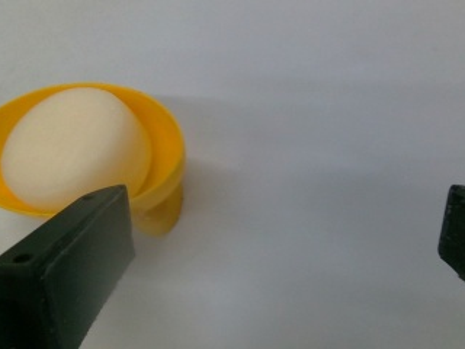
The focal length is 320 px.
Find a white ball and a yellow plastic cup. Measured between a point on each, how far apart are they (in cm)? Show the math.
White ball: at (77, 150), depth ≈ 14.0 cm
Yellow plastic cup: at (156, 201), depth ≈ 14.5 cm
Difference across the image ≈ 4.1 cm
Depth difference = 14.5 − 14.0 = 0.5 cm
Total distance = √(difference across the image² + depth difference²) = √(4.1² + 0.5²) = 4.1 cm
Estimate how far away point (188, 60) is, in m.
0.246
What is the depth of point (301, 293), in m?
0.157
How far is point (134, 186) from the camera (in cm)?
14.9
